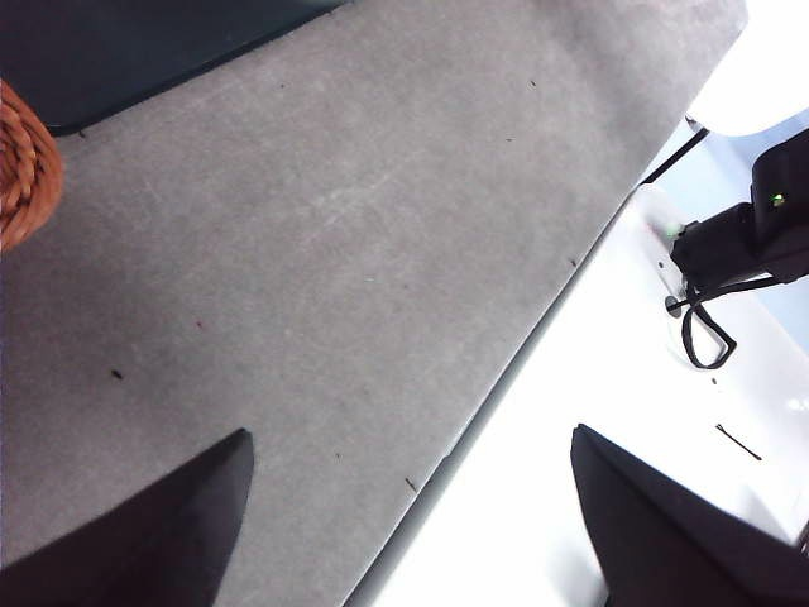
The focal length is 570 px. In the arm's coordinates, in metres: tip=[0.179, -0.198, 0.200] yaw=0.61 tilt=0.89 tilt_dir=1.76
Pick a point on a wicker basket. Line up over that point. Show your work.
Wicker basket: at (29, 154)
Spot straight below the gripper: (247, 512)
Gap right in the picture ≈ -0.108 m
Gap up in the picture ≈ 0.116 m
Picture right, in the arm's axes = (cos(yaw), sin(yaw)) = (cos(0.61), sin(0.61)) = (0.820, 0.573)
Picture up, in the arm's axes = (-sin(yaw), cos(yaw)) = (-0.573, 0.820)
Move = gap right * picture right + gap up * picture up = -0.108 * (0.820, 0.573) + 0.116 * (-0.573, 0.820) = (-0.155, 0.033) m
Target = tip + move = (0.179, -0.198) + (-0.155, 0.033) = (0.024, -0.165) m
Distance to move = sqrt((-0.155)^2 + 0.033^2) = 0.158 m
Lined up already (within 0.02 m)? 0.158 >= 0.02, so no
